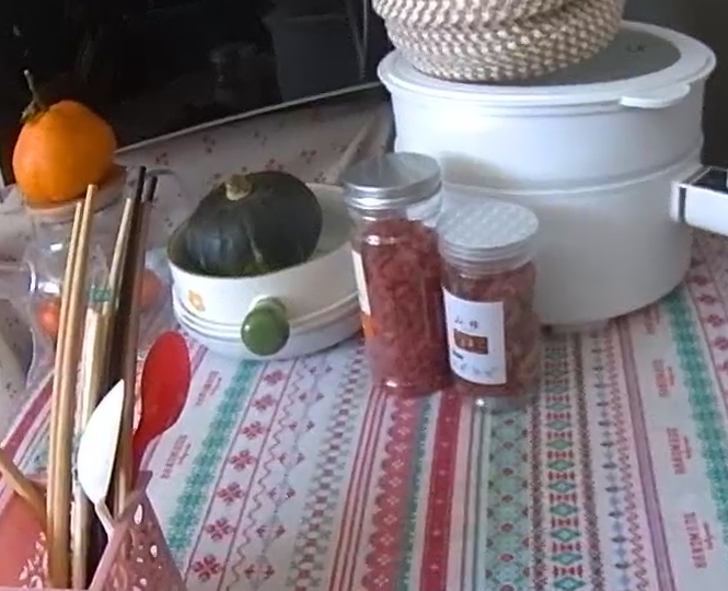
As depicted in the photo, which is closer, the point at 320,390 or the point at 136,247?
the point at 136,247

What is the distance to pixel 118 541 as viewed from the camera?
12.06 inches

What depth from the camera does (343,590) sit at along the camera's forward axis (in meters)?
0.392

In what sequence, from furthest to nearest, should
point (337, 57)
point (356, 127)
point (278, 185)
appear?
point (356, 127) > point (337, 57) > point (278, 185)

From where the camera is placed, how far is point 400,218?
0.466 meters

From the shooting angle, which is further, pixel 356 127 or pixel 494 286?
pixel 356 127

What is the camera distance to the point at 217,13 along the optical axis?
2.180ft

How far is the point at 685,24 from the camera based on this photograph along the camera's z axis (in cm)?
69.2

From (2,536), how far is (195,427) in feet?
0.673

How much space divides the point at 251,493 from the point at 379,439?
0.086 m

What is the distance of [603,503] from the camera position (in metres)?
0.413

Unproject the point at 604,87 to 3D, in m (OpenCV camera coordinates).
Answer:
(0.140, -0.129, 0.464)

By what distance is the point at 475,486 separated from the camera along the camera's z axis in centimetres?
44.2

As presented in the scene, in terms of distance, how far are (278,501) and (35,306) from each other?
1.005 ft

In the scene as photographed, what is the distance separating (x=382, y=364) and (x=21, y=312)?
1.258 ft

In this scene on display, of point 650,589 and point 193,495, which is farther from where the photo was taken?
point 193,495

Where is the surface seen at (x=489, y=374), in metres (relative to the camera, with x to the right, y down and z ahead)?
(0.075, 0.048, 0.481)

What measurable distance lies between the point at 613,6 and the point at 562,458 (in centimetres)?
28.6

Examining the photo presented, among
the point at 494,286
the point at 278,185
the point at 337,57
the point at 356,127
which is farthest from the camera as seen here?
the point at 356,127

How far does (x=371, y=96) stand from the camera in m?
0.776

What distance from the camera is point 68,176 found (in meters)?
0.560

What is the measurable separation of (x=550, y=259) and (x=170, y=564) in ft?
0.996

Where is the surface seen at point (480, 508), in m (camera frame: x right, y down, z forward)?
(0.062, 0.116, 0.427)
